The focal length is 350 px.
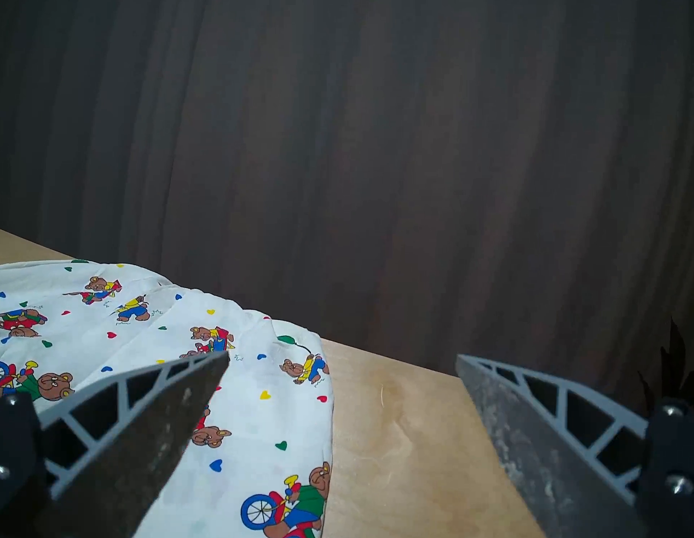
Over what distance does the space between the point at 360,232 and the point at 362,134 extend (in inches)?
10.96

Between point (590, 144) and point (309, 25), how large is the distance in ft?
2.737

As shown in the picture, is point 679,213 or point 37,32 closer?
point 679,213

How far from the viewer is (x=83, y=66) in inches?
40.53

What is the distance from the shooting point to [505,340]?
3.251ft

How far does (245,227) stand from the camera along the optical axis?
3.507 ft

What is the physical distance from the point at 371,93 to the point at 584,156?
59.6 cm

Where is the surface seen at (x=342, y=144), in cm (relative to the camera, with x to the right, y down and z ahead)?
(-1.2, -35.3, 97.8)

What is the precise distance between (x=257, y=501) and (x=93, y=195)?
1306mm

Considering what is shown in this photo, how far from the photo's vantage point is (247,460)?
221 mm

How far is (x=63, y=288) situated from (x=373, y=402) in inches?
14.25

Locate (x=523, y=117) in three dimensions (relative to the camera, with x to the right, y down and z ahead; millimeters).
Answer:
(461, -394, 861)

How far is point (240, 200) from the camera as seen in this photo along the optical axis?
1.053 metres

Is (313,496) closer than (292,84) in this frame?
Yes

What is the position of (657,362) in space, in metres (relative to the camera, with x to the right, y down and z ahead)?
(0.910, 0.278, 0.896)

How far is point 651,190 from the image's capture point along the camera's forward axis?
82.9 cm

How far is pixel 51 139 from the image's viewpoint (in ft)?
3.621

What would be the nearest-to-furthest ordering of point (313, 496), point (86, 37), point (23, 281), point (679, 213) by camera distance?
point (313, 496)
point (23, 281)
point (679, 213)
point (86, 37)

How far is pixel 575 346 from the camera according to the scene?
95.3 centimetres

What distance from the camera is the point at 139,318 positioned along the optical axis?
343 millimetres

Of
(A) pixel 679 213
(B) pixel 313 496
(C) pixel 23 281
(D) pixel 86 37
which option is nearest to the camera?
(B) pixel 313 496

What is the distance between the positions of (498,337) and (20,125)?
188.5 cm

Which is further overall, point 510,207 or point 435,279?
point 435,279
